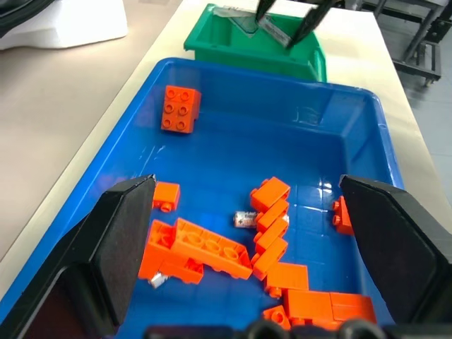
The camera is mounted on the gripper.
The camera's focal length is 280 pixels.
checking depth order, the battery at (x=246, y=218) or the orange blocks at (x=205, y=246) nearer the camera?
The orange blocks is closer.
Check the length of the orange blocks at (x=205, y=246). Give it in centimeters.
Looks like 6.0 centimeters.
